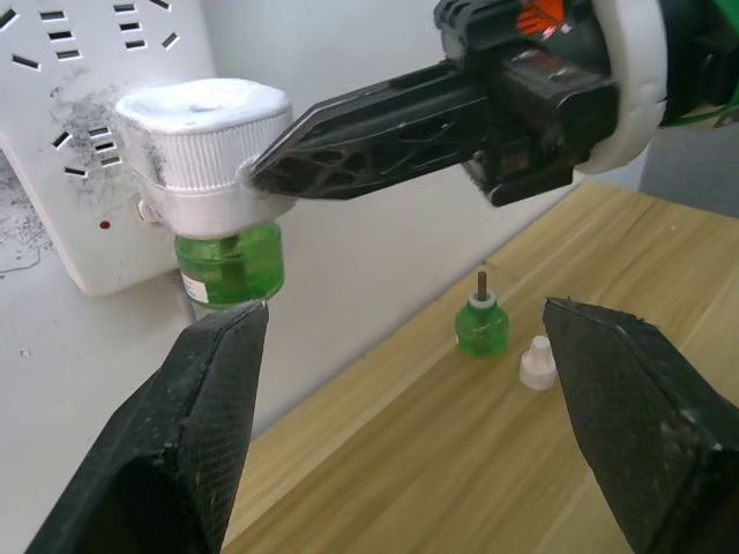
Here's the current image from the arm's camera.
Input: State how much farther from the camera pixel (514,161) is than pixel (564,91). Report lengths in centimeters.
Output: 2.9cm
Input: If I'm looking through this camera, how far away is pixel (293,155), in centimeters?
Output: 13.0cm
Input: How far do you reckon pixel (564,91) is from pixel (110,343), in centimeters?
Output: 23.3cm
Input: Estimate, in the real 3D scene, the distance from pixel (393,144) to pixel (514,161). Report lengths in centimeters.
Output: 4.0cm
Input: Pixel (591,284) and pixel (293,155): distance, in centimeters?
Output: 36.2cm
Input: How far into the scene is pixel (393,144), counting from the camera, in centimeters?
Output: 13.1cm
